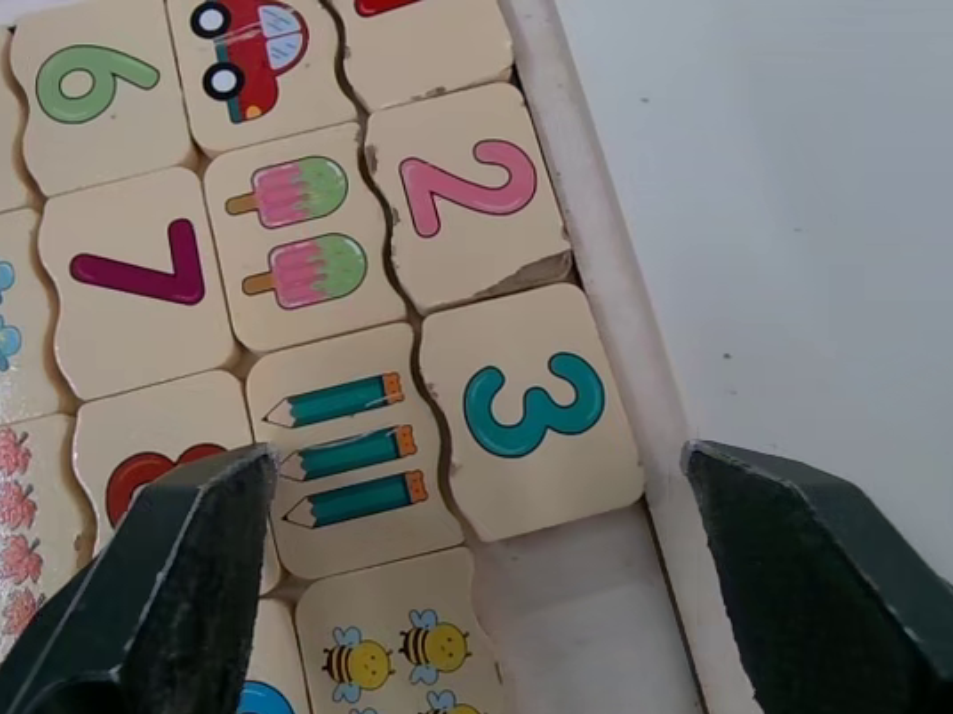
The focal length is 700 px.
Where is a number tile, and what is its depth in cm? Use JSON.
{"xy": [457, 167], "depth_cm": 11.1}
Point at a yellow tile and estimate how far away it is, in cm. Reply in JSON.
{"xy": [296, 214], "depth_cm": 11.1}
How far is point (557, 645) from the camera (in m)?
0.101
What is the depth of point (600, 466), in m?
0.103
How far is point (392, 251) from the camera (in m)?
0.109
